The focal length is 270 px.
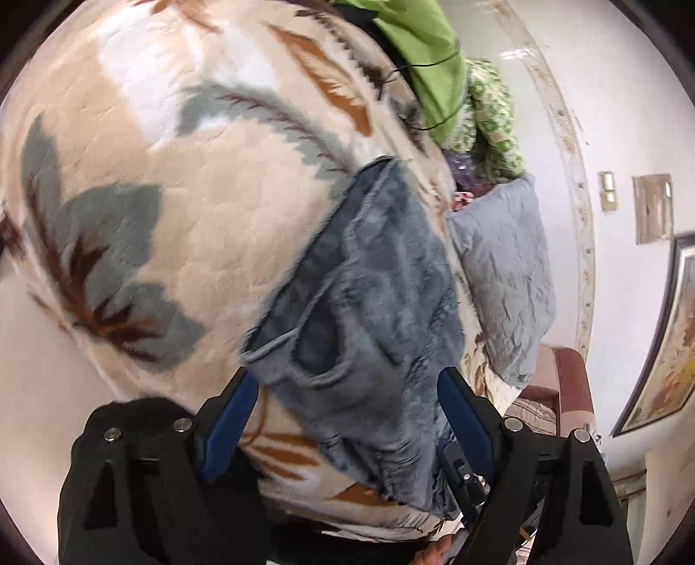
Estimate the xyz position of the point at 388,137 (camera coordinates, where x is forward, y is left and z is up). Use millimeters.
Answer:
(333, -61, 234)

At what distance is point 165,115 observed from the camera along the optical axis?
78 millimetres

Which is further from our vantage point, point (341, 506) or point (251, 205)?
point (341, 506)

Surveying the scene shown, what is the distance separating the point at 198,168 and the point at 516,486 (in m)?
0.160

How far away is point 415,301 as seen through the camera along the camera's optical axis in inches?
6.31

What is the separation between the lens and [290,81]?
0.472ft

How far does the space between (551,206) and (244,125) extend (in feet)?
3.842

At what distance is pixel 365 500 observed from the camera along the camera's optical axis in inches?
7.55

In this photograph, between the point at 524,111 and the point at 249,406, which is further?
the point at 524,111

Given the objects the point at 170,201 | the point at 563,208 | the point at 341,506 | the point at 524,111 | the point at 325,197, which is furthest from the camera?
the point at 563,208

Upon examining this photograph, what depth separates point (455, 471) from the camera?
218 millimetres

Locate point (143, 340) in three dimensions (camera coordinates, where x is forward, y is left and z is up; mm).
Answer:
(91, 89, -18)

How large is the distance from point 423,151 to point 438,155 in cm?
8.7

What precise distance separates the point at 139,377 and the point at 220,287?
65 mm

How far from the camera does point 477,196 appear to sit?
67.8 centimetres

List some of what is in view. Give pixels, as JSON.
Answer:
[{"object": "faded blue denim pants", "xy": [369, 304]}]

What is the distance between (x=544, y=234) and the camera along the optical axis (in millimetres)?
670

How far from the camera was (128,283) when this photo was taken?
0.268 feet
